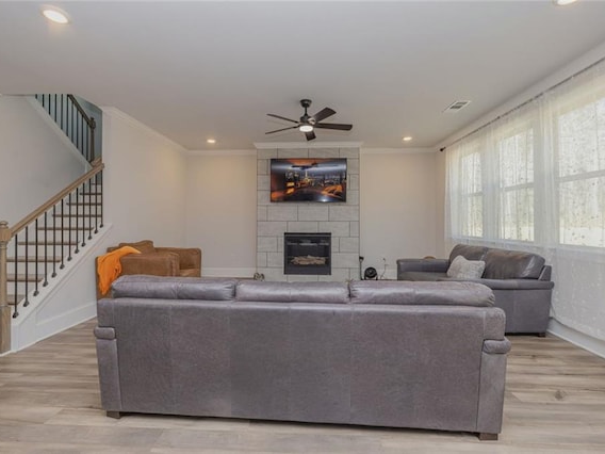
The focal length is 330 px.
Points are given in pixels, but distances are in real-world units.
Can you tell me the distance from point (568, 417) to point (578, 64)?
312 centimetres

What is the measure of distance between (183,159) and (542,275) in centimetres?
641

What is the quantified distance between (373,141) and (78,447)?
5.89m

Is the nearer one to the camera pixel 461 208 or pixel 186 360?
pixel 186 360

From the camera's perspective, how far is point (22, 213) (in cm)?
441

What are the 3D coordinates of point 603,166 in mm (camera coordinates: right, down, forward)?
(2594, -518, 2898)

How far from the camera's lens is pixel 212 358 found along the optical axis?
1.81 metres

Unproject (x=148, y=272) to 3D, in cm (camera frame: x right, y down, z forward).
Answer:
(-183, 54, 394)

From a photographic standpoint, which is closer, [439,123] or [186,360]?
[186,360]

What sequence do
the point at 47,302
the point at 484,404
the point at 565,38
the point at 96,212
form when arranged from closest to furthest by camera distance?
the point at 484,404 < the point at 565,38 < the point at 47,302 < the point at 96,212

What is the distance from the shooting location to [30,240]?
4.42 m

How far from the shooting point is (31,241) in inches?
173

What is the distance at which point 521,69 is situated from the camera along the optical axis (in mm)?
3410

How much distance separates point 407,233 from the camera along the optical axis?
6.92 metres

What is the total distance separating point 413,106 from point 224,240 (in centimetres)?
454

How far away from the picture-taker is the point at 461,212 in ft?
18.3

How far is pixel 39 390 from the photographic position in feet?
7.55

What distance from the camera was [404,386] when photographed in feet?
5.73

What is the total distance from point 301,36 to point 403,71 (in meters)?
1.23

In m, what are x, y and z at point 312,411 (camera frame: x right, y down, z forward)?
(0.05, 1.01, 1.81)

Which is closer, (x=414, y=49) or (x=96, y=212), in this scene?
(x=414, y=49)

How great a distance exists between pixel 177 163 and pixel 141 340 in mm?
5438

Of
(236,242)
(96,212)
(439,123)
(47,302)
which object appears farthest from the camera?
(236,242)
